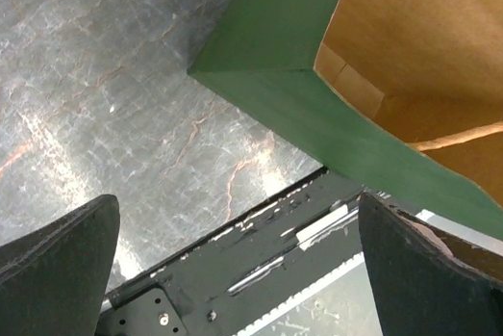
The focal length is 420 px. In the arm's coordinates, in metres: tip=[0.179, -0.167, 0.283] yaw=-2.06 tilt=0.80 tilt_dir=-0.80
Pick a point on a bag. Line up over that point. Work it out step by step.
Bag: at (270, 33)
Spot straight below the gripper: (153, 134)
Offset right in the picture ≈ 0.042 m
Offset up in the picture ≈ 0.071 m
Picture right, in the arm's axes = (cos(yaw), sin(yaw)) = (cos(-2.06), sin(-2.06)) = (-0.470, -0.883)
Picture up, in the arm's axes = (-sin(yaw), cos(yaw)) = (0.883, -0.470)
Move = offset right × picture right + offset up × picture up = 0.042 × (-0.470, -0.883) + 0.071 × (0.883, -0.470) = (0.043, -0.070) m
Goal = tip + move = (0.179, -0.167) + (0.043, -0.070) = (0.222, -0.237) m
Length of the move = √(0.043² + (-0.070)²) = 0.082 m
Lined up already (within 0.02 m)? 0.082 ≥ 0.02, so no
